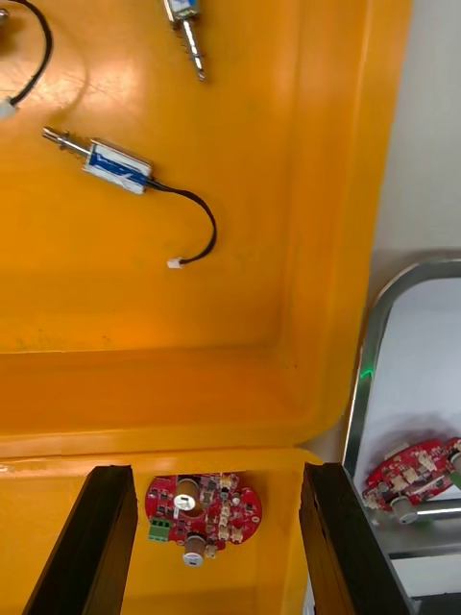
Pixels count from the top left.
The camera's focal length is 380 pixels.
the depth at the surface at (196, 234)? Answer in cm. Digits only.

21.2

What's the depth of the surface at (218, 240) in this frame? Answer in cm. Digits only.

21.4

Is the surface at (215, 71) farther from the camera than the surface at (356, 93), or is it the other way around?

surface at (215, 71)

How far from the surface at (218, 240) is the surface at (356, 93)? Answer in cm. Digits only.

10.5

